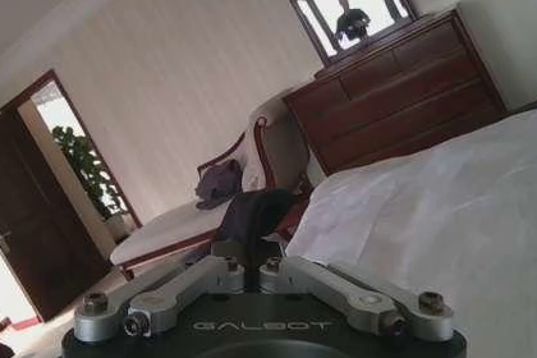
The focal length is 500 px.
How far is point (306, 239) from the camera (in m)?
1.37
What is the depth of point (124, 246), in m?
4.08
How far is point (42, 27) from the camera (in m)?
4.59
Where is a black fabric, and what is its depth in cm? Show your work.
Pixel: (219, 183)
Endpoints: (197, 194), (241, 173)
Span in pixels = sqrt((241 - 197)^2 + (194 - 173)^2) = 49 px
Actual span ≈ 37.1 cm
Depth = focal length * actual span / span in pixels = 500 * 37.1 / 49 = 378.6 cm
